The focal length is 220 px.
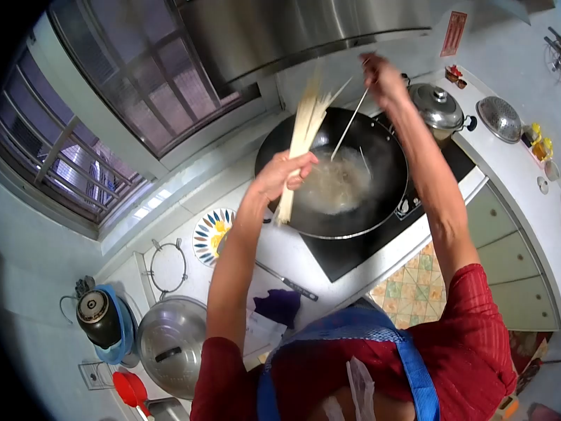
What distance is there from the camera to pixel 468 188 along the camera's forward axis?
0.60 meters

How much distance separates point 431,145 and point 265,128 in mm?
548

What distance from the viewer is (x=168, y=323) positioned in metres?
0.59

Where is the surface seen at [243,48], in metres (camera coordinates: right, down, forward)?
(-0.175, -0.640, 0.674)

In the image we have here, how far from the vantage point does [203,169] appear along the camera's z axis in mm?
690

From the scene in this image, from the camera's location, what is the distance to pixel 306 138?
1.211 ft

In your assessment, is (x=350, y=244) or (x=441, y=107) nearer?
(x=441, y=107)

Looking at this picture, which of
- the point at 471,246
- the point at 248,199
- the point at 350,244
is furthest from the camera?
the point at 350,244

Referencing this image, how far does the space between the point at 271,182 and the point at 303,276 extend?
374mm

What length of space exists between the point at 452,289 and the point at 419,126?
239mm

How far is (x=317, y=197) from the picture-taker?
24.32 inches

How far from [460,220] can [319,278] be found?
455 mm

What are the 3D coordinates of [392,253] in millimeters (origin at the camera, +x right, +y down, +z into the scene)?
(345, 135, 597)

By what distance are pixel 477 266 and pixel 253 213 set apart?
0.35 metres

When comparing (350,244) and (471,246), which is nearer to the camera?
(471,246)

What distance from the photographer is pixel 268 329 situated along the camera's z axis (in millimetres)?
550

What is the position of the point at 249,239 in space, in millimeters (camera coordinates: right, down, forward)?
(-54, 49, 364)

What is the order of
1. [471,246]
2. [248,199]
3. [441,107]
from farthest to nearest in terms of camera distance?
[441,107] > [248,199] > [471,246]

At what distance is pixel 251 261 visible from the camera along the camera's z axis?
36.8 centimetres

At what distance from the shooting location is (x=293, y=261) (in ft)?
2.17

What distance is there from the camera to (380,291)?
1.20m

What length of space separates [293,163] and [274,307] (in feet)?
1.48
